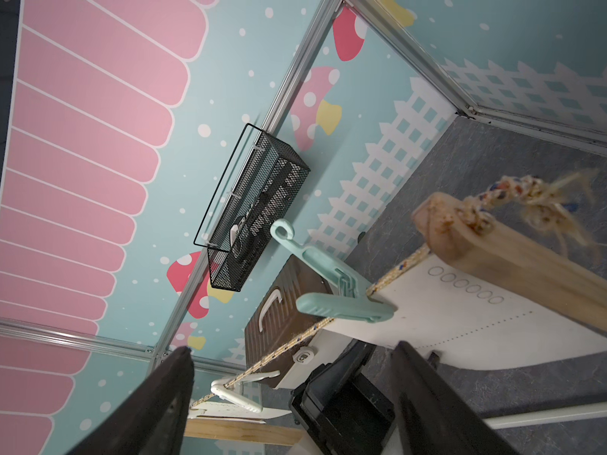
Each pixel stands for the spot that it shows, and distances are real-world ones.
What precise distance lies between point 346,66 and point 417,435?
680 mm

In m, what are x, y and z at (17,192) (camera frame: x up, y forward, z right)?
(0.082, 0.605, -0.732)

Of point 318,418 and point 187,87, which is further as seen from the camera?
point 187,87

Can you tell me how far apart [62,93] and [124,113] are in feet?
0.409

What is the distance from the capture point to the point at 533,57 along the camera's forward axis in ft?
1.313

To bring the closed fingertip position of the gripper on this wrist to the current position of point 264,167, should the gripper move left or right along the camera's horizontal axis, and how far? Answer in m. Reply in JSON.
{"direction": "left", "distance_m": 0.092}

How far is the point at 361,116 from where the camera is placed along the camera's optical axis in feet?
2.239

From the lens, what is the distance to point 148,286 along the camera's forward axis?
32.25 inches

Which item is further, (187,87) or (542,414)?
(187,87)

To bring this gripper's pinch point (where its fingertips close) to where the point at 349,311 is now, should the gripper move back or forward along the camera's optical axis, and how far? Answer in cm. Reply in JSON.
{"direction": "forward", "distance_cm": 3.2}

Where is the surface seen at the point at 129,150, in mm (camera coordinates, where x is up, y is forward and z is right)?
(181, 610, -438)

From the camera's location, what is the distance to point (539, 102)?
0.508 metres

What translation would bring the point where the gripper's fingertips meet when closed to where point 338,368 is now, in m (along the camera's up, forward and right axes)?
(-0.056, 0.109, 0.032)

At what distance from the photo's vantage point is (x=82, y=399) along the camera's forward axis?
2.445 feet

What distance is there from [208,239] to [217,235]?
0.029 metres

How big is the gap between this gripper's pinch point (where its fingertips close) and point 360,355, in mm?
134

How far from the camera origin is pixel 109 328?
87.2 cm

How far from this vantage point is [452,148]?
672mm

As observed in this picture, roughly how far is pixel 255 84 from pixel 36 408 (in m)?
1.011

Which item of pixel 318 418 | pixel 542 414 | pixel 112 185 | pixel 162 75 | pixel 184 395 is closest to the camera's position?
pixel 184 395

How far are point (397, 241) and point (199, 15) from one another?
0.684 meters

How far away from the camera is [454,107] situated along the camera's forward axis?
2.347ft

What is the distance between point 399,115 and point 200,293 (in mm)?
813

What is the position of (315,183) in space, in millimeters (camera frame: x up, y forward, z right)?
(122, 756, 33)

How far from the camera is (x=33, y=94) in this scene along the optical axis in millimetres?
516

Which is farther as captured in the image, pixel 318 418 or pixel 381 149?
pixel 381 149

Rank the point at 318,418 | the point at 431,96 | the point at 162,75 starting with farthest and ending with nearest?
1. the point at 431,96
2. the point at 162,75
3. the point at 318,418
